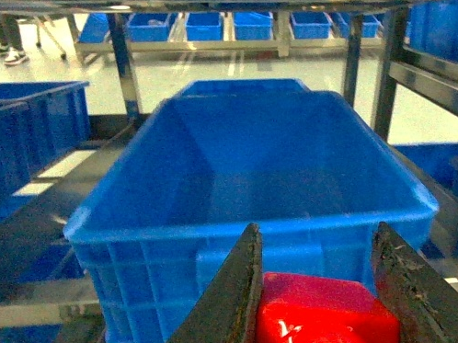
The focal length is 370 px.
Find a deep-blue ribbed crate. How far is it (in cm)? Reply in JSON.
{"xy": [259, 187], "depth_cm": 70.5}
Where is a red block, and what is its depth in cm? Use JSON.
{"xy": [327, 323], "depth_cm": 7.4}
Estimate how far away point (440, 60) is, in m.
0.878
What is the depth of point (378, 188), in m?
0.463
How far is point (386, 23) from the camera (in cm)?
103.2
